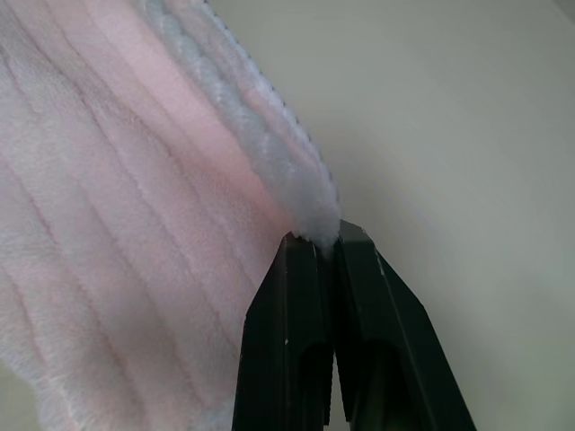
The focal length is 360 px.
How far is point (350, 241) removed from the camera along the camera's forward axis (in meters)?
0.075

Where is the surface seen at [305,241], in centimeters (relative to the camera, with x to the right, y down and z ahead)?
(0.5, 0.6, 7.7)

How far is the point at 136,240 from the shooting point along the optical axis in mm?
98

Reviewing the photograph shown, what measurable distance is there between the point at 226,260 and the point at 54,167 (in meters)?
0.060

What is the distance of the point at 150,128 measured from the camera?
0.115 metres

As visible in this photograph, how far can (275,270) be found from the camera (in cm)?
7.3

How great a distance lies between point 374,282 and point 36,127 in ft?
0.364

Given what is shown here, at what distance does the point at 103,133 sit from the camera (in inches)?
4.40

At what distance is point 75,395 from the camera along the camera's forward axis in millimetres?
83

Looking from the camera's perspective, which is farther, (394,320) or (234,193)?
(234,193)

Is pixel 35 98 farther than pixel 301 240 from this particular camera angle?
Yes

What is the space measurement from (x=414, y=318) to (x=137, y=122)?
10.1 centimetres

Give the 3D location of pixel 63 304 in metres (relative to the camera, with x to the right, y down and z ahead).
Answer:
(-0.057, 0.023, 0.090)

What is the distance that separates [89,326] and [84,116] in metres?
0.067

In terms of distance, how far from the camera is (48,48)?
0.127 m

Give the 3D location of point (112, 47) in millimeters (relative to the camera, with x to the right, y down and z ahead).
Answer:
(-63, -63, 131)

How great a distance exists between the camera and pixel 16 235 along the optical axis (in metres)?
0.096

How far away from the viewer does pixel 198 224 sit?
10.0 cm

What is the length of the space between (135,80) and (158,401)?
0.339 ft

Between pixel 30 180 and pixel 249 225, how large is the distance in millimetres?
66

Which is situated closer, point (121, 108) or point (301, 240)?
point (301, 240)
